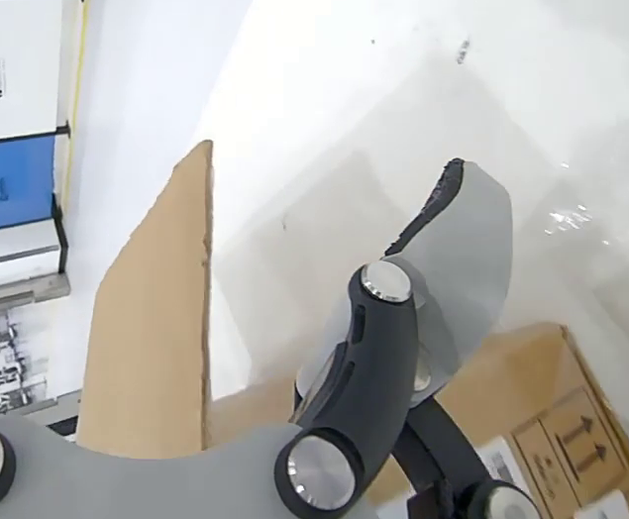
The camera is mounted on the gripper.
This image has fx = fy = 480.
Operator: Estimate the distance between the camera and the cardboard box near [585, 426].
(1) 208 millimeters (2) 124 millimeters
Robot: 1
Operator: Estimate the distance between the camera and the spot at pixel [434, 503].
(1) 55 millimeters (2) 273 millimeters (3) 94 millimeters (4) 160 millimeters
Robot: 3
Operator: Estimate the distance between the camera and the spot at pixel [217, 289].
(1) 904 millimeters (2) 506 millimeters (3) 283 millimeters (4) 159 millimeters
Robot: 2
